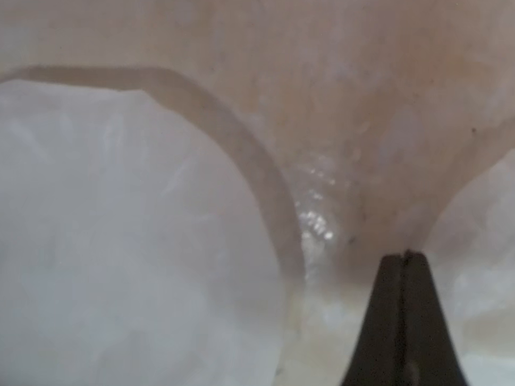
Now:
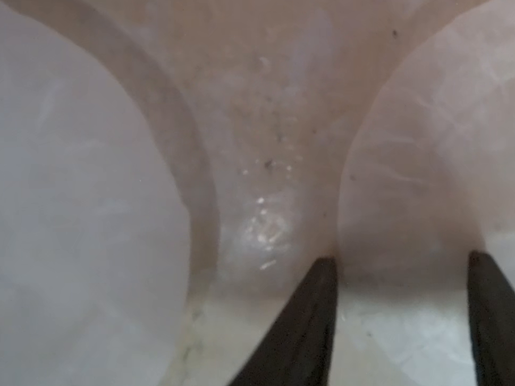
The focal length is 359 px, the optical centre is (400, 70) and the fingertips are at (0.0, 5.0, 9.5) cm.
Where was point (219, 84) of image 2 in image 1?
[314, 166]
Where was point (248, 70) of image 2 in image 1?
[341, 156]
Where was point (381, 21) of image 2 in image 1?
[461, 118]
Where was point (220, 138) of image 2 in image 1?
[312, 213]
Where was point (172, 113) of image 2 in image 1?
[273, 189]
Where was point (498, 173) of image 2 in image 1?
out of view
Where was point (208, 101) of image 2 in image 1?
[304, 180]
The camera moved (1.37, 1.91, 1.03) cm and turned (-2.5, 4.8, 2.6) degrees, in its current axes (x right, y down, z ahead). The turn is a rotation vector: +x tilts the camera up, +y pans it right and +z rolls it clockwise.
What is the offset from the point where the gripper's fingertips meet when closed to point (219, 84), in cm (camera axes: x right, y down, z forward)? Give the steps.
In image 1: (314, 166)
Lens distortion: small, but non-square pixels can throw off triangulation
Depth by eye: about 8.9 cm
Right of the camera = (x - centre x) * depth / focal length = (219 - 400) * 8.9 / 359 = -4.5 cm
Down from the camera = (y - centre y) * depth / focal length = (84 - 70) * 8.9 / 359 = 0.3 cm
Offset = (right, down, depth) - fingertips = (-4.5, 0.3, 8.9) - (0.0, 5.0, 9.5) = (-4.5, -4.7, -0.6) cm
Would closing now pinch that exact spot? no
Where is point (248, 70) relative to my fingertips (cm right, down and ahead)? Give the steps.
In image 1: (341, 156)
Lens distortion: small, but non-square pixels can throw off triangulation
Depth by eye: about 8.9 cm
Right of the camera = (x - centre x) * depth / focal length = (248 - 400) * 8.9 / 359 = -3.8 cm
Down from the camera = (y - centre y) * depth / focal length = (70 - 70) * 8.9 / 359 = 0.0 cm
Offset = (right, down, depth) - fingertips = (-3.8, 0.0, 8.9) - (0.0, 5.0, 9.5) = (-3.8, -5.0, -0.6) cm
Would closing now pinch that exact spot? no
